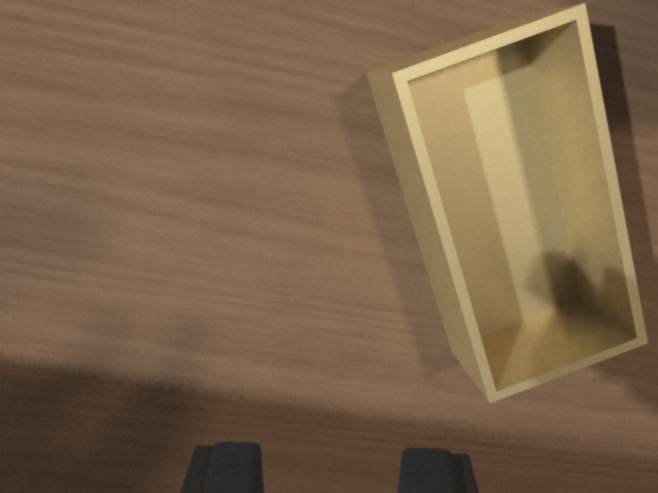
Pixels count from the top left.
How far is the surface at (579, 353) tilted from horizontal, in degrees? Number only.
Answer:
89
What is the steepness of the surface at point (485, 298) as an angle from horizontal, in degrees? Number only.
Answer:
0
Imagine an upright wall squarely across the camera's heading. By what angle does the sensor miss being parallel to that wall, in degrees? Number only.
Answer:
72
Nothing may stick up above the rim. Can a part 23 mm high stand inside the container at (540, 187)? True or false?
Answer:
True
